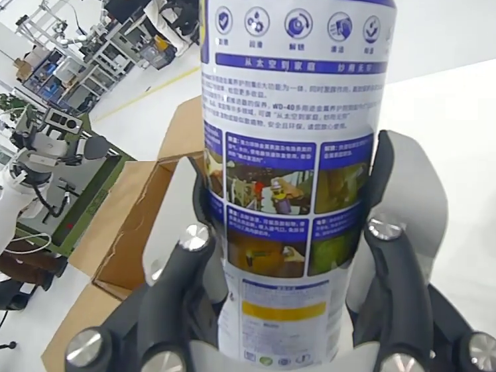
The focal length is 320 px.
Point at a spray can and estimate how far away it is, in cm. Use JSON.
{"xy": [297, 12], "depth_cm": 7.5}
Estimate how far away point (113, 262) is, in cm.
52.3
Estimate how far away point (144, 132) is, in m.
3.613
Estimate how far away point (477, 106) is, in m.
0.427
